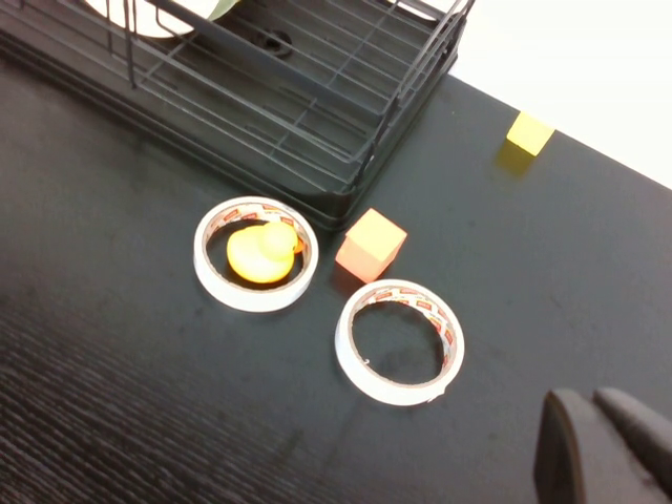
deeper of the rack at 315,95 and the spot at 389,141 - the spot at 389,141
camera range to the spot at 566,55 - 63.6 centimeters
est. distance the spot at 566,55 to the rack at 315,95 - 32.9 centimeters
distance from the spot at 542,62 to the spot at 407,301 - 31.9 centimeters
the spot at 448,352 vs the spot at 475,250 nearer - the spot at 448,352
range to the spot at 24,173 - 48.6 centimeters
